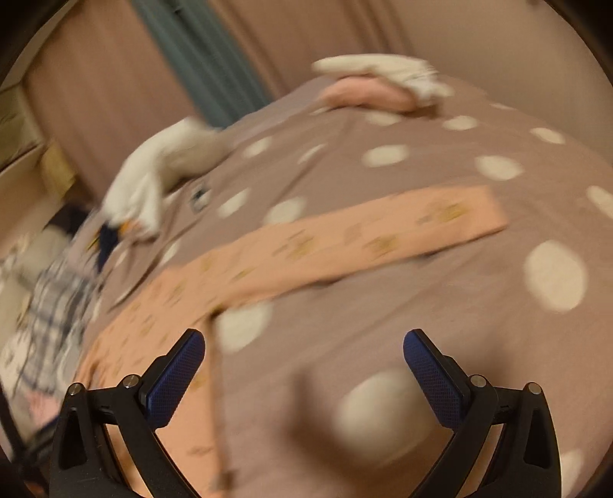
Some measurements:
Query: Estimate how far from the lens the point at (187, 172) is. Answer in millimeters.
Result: 574 mm.
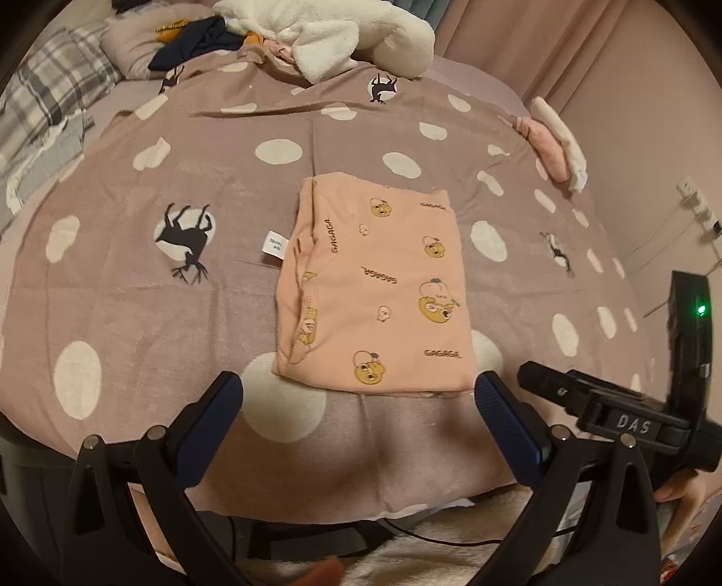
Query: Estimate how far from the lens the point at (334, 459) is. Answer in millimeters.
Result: 180 mm.
